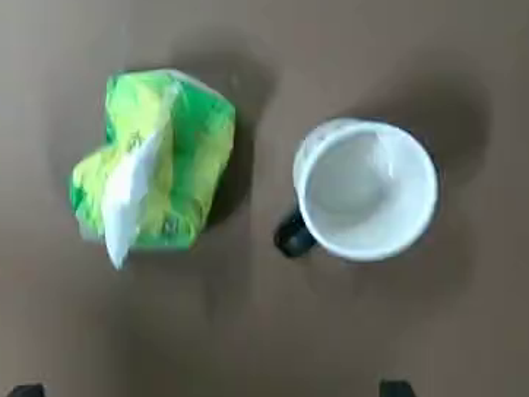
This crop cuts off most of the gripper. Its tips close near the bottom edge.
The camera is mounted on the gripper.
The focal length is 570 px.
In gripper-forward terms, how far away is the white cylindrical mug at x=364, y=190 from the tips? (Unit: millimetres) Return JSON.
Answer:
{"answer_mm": 322}
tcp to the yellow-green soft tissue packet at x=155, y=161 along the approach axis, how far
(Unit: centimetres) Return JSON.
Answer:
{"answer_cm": 24.2}
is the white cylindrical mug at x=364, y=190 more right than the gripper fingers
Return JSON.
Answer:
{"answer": true}
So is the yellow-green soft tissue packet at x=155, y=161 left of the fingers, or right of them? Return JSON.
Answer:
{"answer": "left"}
